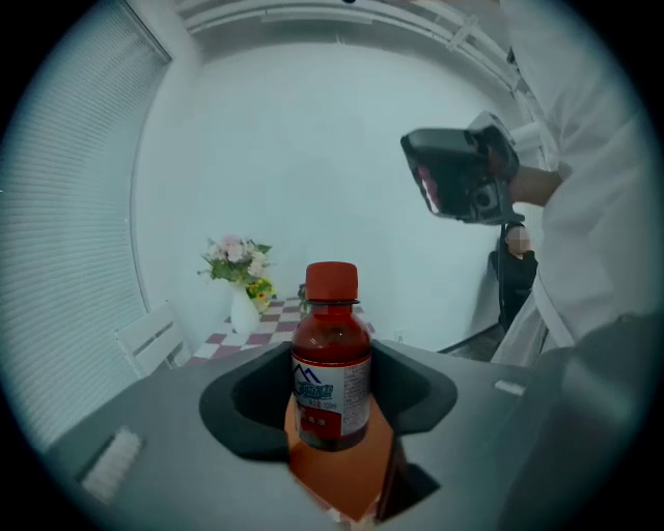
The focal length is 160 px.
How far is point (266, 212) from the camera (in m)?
0.728
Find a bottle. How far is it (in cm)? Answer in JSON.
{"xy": [330, 340], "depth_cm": 9.3}
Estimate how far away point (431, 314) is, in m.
0.951
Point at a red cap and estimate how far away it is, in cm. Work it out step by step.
Location: (330, 281)
Endpoints: (331, 261), (331, 300)
Apparent span = 300 - 261 = 39 px
Real span ~ 2.5 cm
Depth = focal length * real span / apparent span = 160 * 2.5 / 39 = 10.3 cm
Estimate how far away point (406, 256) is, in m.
0.858
